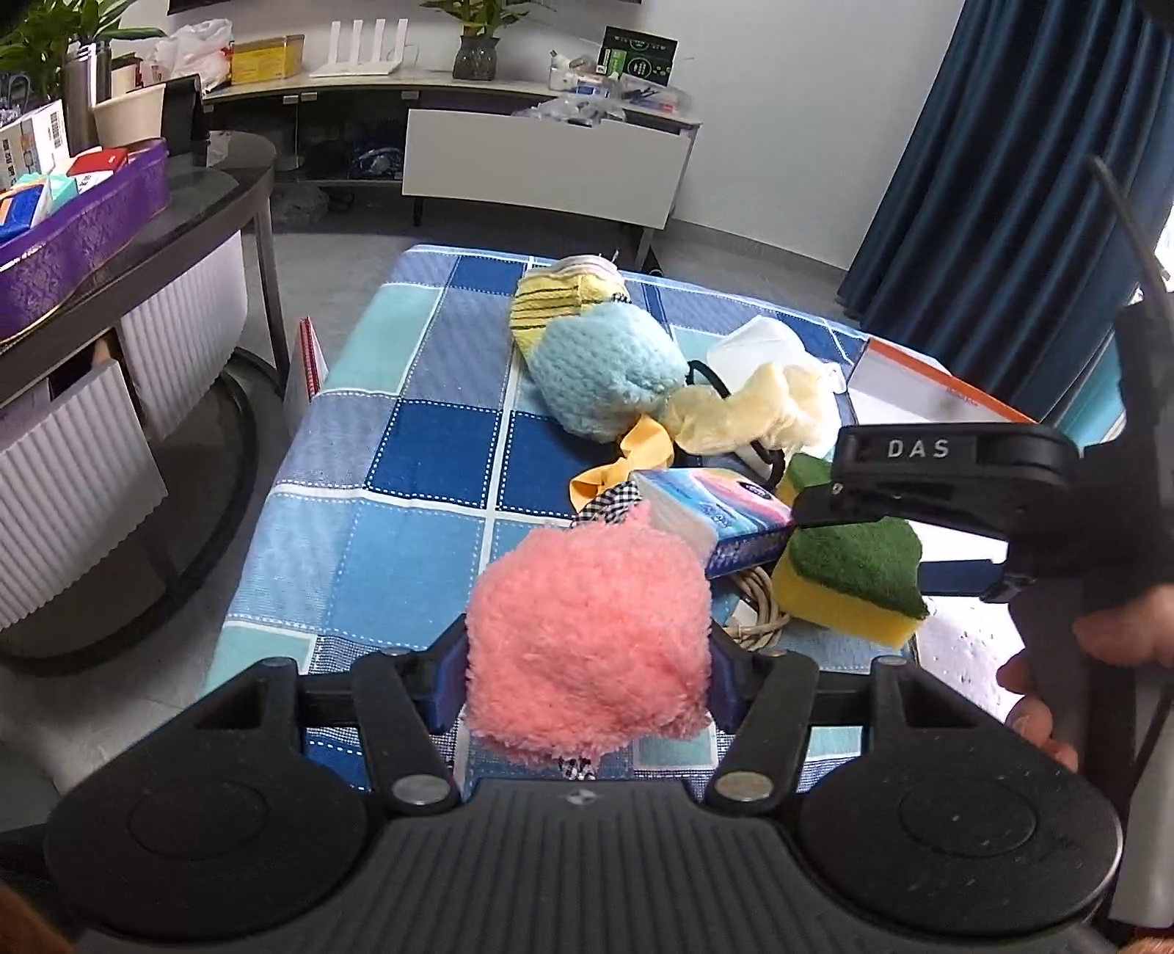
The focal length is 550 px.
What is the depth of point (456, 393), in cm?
29.9
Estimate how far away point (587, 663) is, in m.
0.112
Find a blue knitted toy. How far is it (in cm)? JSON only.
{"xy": [601, 375], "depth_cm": 24.4}
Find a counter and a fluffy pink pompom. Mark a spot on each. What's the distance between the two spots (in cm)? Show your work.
Counter: at (411, 456), depth ≈ 26.2 cm
Fluffy pink pompom: at (587, 646), depth ≈ 11.3 cm
Difference across the image ≈ 10.1 cm
Depth difference = 26.2 − 11.3 = 14.9 cm
Total distance = √(difference across the image² + depth difference²) = √(10.1² + 14.9²) = 18.0 cm
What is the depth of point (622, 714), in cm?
11.3
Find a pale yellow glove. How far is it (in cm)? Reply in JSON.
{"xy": [756, 414], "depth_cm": 24.0}
